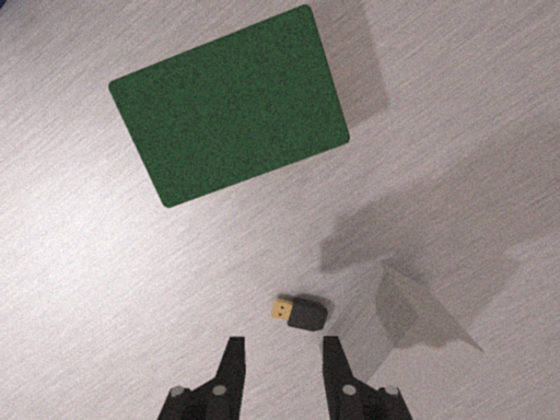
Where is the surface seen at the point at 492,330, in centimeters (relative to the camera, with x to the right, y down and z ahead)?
(14.8, 8.4, 24.1)

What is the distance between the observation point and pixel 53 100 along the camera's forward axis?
0.196m

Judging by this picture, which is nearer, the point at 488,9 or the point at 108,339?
the point at 488,9

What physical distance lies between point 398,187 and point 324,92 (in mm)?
85

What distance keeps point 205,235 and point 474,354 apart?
6.30 inches

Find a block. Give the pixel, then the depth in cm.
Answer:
(405, 341), 16.7 cm

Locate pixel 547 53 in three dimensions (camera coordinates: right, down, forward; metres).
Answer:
(0.150, -0.088, 0.195)

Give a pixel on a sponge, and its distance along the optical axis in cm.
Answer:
[233,107], 16.2 cm

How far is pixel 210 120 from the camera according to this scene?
0.163m

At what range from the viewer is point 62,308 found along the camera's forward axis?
0.755 ft

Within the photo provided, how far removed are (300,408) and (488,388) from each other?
0.138m

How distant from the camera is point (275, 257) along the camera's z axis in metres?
0.224

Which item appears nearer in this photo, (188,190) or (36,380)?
(188,190)

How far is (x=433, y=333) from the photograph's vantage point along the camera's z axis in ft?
0.546

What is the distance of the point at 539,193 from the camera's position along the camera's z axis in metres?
0.216

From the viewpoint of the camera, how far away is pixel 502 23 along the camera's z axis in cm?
19.0

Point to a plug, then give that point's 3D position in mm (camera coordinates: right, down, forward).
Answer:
(301, 313), at (14, 67, 224)

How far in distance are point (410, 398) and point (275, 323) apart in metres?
0.094

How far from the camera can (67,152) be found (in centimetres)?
20.4
